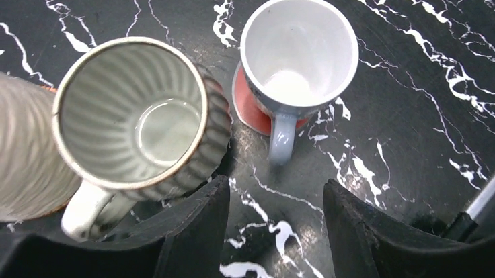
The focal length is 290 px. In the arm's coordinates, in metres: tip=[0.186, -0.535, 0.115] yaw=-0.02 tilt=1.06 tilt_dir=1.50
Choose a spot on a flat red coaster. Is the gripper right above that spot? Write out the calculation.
Flat red coaster: at (247, 108)
Where the gripper would land: (265, 191)
Offset right in the picture ~ -0.017 m
Offset up in the picture ~ 0.071 m
Picture right, in the arm's axes = (cos(yaw), sin(yaw)) = (cos(-0.02), sin(-0.02)) = (1.000, -0.020)
Picture up, in the arm's axes = (-sin(yaw), cos(yaw)) = (0.020, 1.000)
Move = offset right * picture right + offset up * picture up = -0.017 * (1.000, -0.020) + 0.071 * (0.020, 1.000) = (-0.016, 0.071) m
Goal = tip + move = (0.186, -0.535) + (-0.016, 0.071) = (0.170, -0.464) m
Length of the move = sqrt((-0.016)**2 + 0.071**2) = 0.073 m
Lined up (within 0.02 m)? 0.073 >= 0.02, so no
